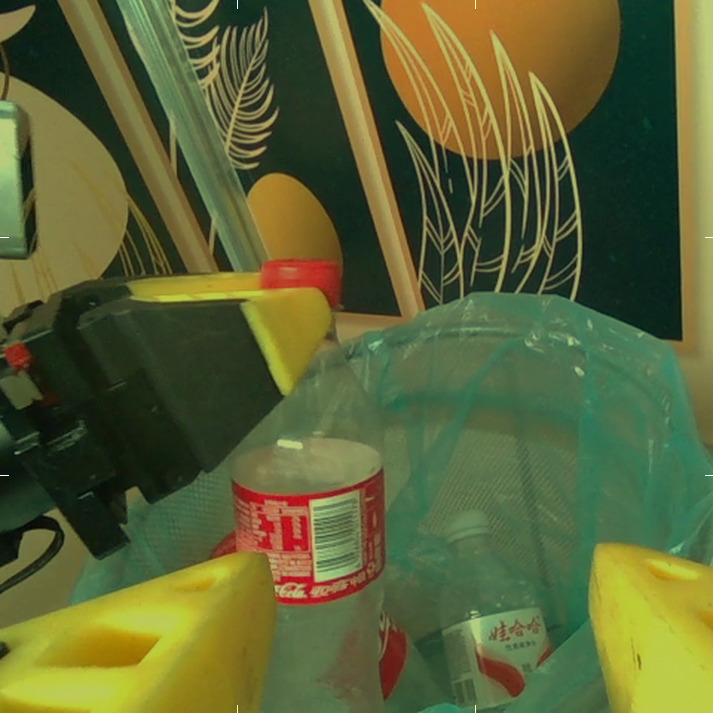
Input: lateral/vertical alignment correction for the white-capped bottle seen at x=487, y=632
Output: 4.2 cm right, then 23.6 cm down
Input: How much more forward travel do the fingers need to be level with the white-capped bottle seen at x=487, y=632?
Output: 18.0 cm
